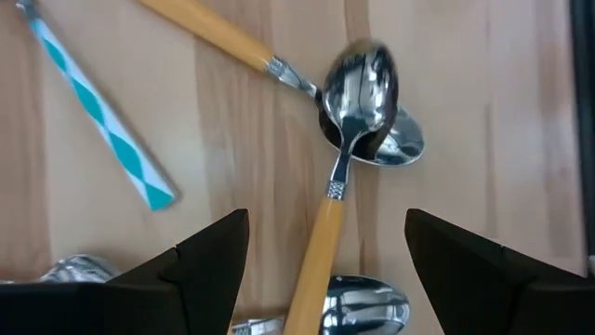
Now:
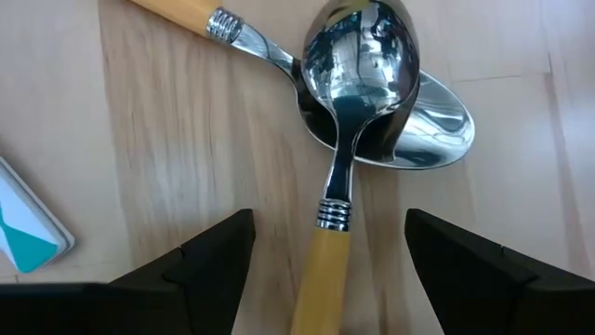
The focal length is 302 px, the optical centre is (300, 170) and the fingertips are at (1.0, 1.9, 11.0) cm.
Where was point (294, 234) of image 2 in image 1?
[310, 199]
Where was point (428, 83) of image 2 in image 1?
[400, 111]
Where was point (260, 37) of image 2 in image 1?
[297, 75]
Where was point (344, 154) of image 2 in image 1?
[344, 156]
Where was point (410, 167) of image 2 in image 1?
[385, 164]
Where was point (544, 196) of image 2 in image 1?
[472, 192]
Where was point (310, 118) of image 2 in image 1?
[325, 130]
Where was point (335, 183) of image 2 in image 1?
[338, 171]
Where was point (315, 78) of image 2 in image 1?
[330, 102]
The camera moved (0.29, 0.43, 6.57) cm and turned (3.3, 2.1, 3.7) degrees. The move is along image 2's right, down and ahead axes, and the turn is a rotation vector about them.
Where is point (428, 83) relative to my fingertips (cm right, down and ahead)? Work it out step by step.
Same point in image 1: (400, 111)
Lens distortion: small
Without the rotation = (400, 111) rotated by (-3.3, -2.1, -3.7) degrees = (384, 124)
Disparity in x = 384 − 428 = -44 px
Pixels from centre = 384 − 300 = 84 px
Depth = (focal length × move right − pixels from centre × move ahead) / disparity = (302 × 0.29 − 84 × 6.57) / (-44) = (87.58 − 551.88) / (-44) = -464.3 / (-44) = 10.6 cm
Right of the camera = (x − centre x) × depth / focal length = (428 − 300) × 10.6 / 302 = 4.5 cm
Down from the camera = (y − centre y) × depth / focal length = (83 − 170) × 10.6 / 302 = -3.1 cm
Offset = (right, down, depth) − fingertips = (4.5, -3.1, 10.6) − (1.0, 1.9, 11.0) = (3.5, -5.0, -0.4) cm
Between the fingers? no
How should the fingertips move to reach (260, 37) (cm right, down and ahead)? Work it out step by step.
Same point in image 1: (297, 75)
Lens distortion: small
Without the rotation = (297, 75) rotated by (-3.3, -2.1, -3.7) degrees = (281, 94)
Disparity in y = 94 − 37 = 57 px
Pixels from centre = 94 − 170 = -76 px
Depth = (focal length × move down − pixels from centre × move ahead) / disparity = (302 × 0.43 − (-76) × 6.57) / 57 = (129.86 − (-499.32)) / 57 = 629.18 / 57 = 11.0 cm
Right of the camera = (x − centre x) × depth / focal length = (260 − 300) × 11.0 / 302 = -1.5 cm
Down from the camera = (y − centre y) × depth / focal length = (37 − 170) × 11.0 / 302 = -4.8 cm
Offset = (right, down, depth) − fingertips = (-1.5, -4.8, 11.0) − (1.0, 1.9, 11.0) = (-2.5, -6.7, 0.0) cm
Between the fingers? no
